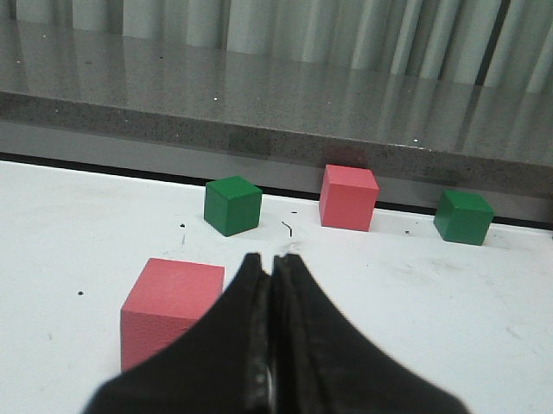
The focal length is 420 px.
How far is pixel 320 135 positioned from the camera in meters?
0.549

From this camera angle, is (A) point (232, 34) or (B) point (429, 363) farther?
(A) point (232, 34)

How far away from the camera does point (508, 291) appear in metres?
0.451

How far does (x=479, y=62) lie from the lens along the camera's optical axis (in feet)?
3.643

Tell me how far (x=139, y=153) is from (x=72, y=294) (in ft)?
0.834

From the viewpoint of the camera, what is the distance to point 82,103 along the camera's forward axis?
1.793 feet

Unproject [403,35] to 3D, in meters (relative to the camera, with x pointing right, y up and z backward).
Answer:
(0.321, 0.389, -1.089)

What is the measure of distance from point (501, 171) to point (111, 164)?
522mm

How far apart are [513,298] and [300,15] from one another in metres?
0.884

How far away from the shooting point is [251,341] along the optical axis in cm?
7.4

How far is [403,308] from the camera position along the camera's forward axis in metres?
0.404

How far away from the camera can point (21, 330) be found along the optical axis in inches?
12.70

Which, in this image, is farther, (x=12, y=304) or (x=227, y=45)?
(x=227, y=45)

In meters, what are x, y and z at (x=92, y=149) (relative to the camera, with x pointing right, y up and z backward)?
(-0.251, 0.052, -0.578)

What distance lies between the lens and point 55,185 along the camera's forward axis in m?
0.533

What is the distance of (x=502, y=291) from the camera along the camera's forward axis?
44.9cm

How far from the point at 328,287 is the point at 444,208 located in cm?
21.5

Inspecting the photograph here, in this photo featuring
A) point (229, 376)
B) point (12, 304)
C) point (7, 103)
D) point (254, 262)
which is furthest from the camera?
point (7, 103)

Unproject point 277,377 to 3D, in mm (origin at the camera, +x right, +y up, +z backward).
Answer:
(0, -43, -97)

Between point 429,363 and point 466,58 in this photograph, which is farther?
point 466,58

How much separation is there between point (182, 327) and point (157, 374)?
0.745 feet

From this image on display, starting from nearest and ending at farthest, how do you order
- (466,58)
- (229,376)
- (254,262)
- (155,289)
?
1. (229,376)
2. (254,262)
3. (155,289)
4. (466,58)
